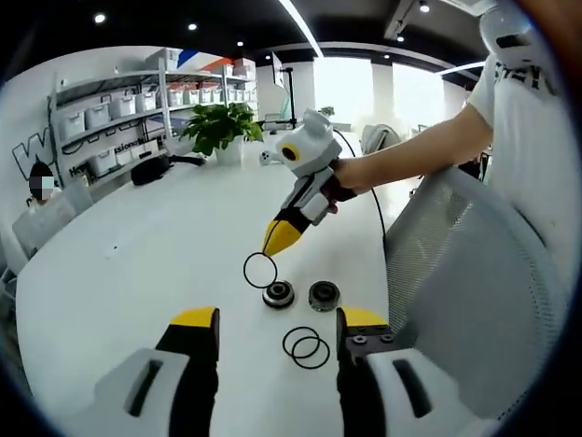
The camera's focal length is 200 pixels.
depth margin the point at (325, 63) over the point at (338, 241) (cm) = 379.2
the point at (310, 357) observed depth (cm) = 18.5
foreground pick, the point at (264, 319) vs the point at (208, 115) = point at (264, 319)
